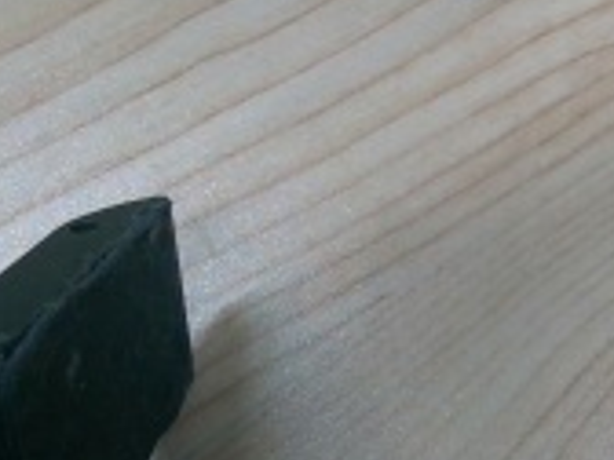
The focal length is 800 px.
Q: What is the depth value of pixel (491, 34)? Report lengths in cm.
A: 12.1 centimetres
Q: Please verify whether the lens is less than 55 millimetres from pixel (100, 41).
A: no
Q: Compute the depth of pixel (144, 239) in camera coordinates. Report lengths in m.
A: 0.088 metres
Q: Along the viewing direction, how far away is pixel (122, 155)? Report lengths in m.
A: 0.121 metres
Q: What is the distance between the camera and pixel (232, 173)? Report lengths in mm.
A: 117 millimetres
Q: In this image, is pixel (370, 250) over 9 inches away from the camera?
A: no
